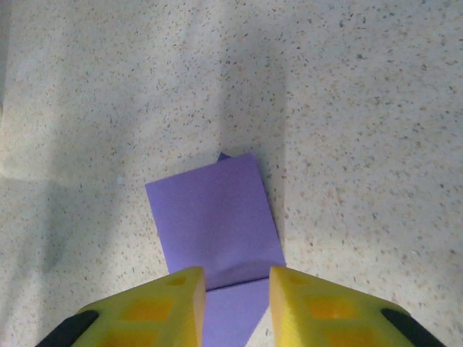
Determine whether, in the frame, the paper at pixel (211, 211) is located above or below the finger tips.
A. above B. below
A. above
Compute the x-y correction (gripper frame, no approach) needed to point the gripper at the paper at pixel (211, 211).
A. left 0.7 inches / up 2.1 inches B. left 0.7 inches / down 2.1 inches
B. left 0.7 inches / down 2.1 inches
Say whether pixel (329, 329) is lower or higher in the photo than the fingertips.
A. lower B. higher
A. lower
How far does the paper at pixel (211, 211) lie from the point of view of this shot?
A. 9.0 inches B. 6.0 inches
A. 9.0 inches
